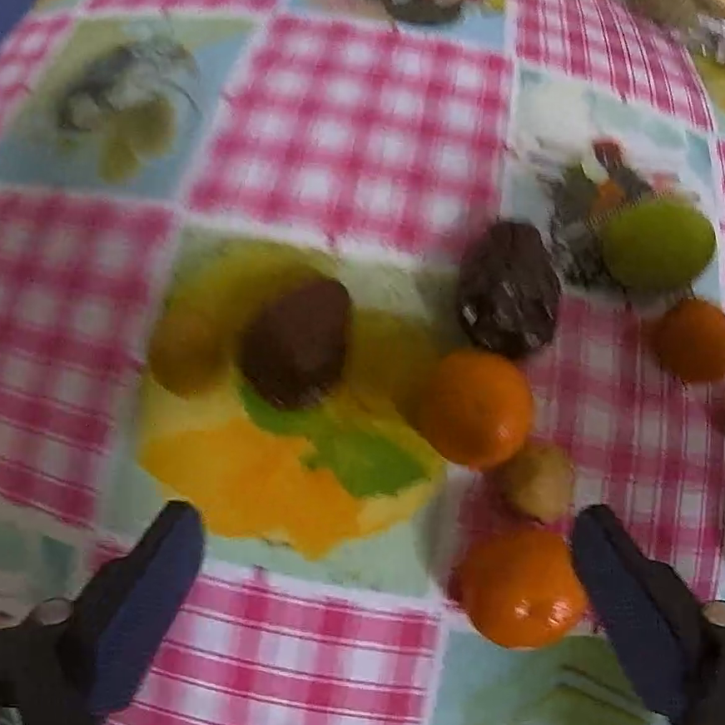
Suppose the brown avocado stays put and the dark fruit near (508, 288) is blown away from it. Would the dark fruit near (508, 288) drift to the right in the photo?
yes
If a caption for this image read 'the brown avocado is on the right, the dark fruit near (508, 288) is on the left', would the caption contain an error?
yes
